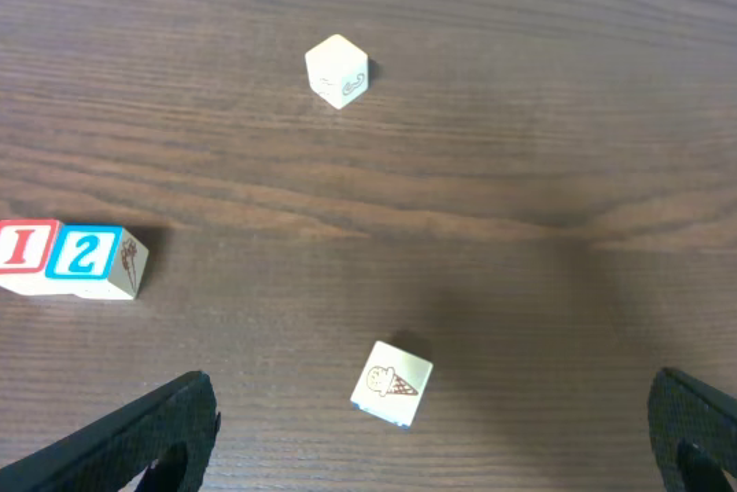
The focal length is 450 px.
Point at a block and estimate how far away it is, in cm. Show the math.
Position in the image: (336, 61)
Edges: (312, 89), (363, 52)
Size in the image = sqrt((363 - 312)^2 + (89 - 52)^2) = 63 px
Physical size: about 4.4 cm
Distance = focal length * physical size / size in the image = 450 * 4.4 / 63 = 31.4 cm
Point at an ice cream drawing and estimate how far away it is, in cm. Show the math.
Position in the image: (384, 382)
Edges: (367, 382), (406, 382)
Size in the image = 406 - 367 = 39 px
Physical size: about 1.8 cm
Distance = focal length * physical size / size in the image = 450 * 1.8 / 39 = 20.8 cm
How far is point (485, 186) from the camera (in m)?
0.29
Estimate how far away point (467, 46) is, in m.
0.35
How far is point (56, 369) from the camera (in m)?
0.22
